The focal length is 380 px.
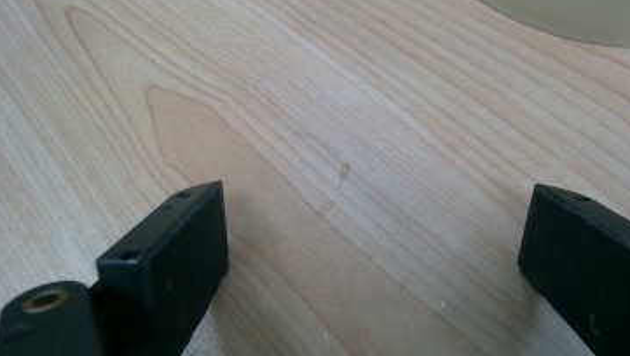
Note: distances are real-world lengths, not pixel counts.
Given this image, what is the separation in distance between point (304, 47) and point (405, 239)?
8.0 centimetres

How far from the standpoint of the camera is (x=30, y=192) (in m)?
0.116

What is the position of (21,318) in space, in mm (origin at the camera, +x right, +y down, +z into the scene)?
(-42, 20, 56)

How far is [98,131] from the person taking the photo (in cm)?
12.6

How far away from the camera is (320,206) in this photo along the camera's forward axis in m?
0.108

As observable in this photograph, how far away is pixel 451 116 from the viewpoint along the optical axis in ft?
0.397

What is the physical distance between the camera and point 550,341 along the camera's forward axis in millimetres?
87

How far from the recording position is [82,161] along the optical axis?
121mm

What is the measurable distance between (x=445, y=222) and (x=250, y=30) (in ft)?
0.329

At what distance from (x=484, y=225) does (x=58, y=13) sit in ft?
0.577

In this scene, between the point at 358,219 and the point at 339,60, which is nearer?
the point at 358,219

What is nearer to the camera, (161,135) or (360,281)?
(360,281)

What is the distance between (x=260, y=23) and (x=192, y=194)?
0.292ft

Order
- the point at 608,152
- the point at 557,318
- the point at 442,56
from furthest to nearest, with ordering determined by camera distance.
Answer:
the point at 442,56
the point at 608,152
the point at 557,318

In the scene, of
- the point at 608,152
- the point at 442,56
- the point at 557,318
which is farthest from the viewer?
the point at 442,56

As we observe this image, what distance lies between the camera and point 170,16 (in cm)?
15.2

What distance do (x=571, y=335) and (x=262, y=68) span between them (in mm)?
121

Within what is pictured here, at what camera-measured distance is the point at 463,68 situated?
0.131 m

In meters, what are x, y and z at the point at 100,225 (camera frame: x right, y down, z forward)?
(-0.060, 0.014, 0.109)

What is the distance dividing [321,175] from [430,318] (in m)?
0.049

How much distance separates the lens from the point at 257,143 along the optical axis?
120 mm

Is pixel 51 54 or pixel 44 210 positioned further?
pixel 51 54

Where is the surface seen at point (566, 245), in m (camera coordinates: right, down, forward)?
(0.050, 0.013, 0.071)
